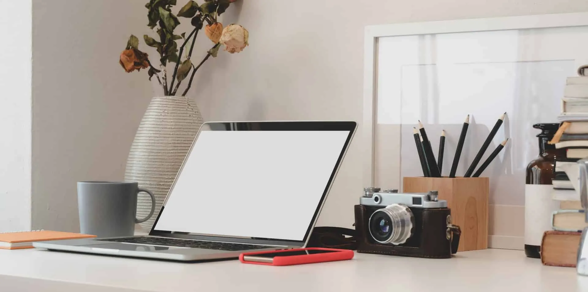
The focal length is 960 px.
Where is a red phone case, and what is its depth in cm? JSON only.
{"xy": [302, 256], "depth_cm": 112.6}
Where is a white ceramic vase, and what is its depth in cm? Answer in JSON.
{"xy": [161, 149], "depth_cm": 154.8}
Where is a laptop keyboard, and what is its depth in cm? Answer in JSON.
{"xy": [187, 243], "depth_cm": 124.5}
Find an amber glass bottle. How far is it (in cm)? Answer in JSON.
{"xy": [540, 190], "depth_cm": 126.1}
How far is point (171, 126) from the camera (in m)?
1.555
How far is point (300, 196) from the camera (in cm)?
128.1
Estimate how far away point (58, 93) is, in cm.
159.3
